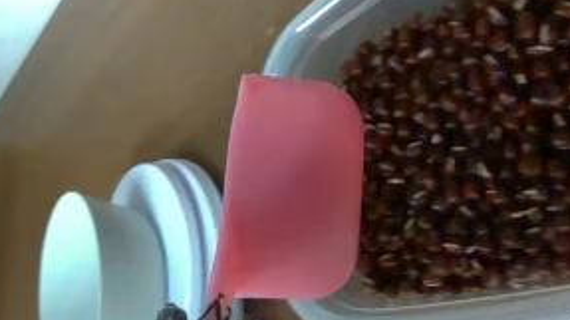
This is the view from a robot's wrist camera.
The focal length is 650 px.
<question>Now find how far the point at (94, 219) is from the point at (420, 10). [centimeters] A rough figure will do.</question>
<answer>about 23 cm</answer>
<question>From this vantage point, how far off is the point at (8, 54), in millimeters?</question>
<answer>about 890 mm</answer>
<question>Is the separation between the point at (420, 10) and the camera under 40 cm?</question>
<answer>yes</answer>
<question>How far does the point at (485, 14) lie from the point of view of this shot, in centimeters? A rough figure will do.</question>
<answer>about 20 cm</answer>
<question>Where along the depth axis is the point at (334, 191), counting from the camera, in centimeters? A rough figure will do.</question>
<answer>about 11 cm</answer>
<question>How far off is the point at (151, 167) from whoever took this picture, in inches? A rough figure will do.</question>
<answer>about 16 in</answer>
